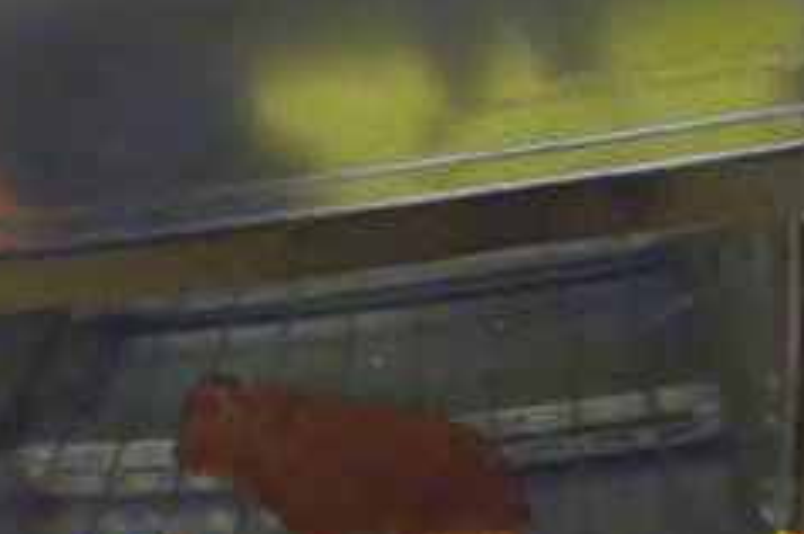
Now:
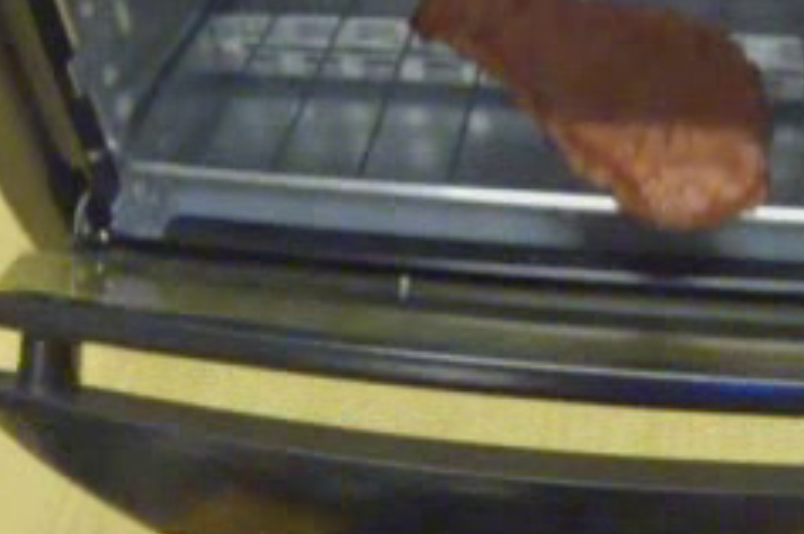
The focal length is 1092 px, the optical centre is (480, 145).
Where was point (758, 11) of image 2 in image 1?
[531, 365]
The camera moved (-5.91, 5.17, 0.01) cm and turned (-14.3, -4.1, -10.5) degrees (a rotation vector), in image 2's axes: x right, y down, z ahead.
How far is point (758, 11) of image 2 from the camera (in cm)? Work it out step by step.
Same point in image 1: (531, 365)
Lens distortion: too large to triangulate
Depth ≈ 37.1 cm
